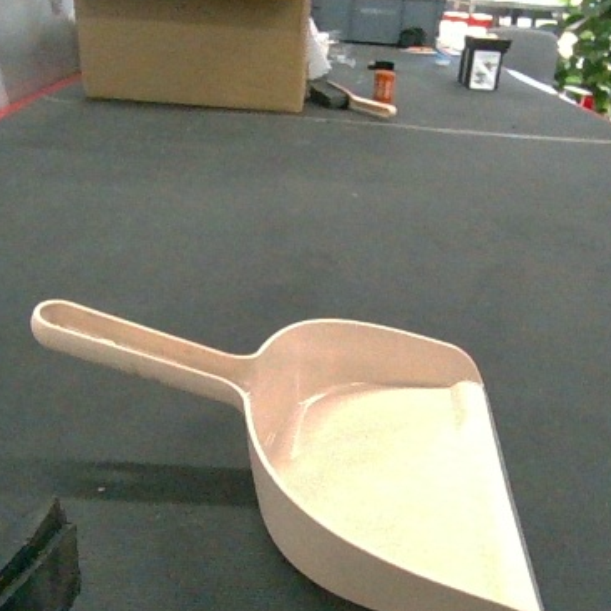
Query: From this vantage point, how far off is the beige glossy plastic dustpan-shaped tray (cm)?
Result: 41.7 cm
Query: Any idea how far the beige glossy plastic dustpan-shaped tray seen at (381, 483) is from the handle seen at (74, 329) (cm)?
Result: 20.6 cm
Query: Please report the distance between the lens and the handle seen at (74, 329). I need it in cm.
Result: 38.9 cm
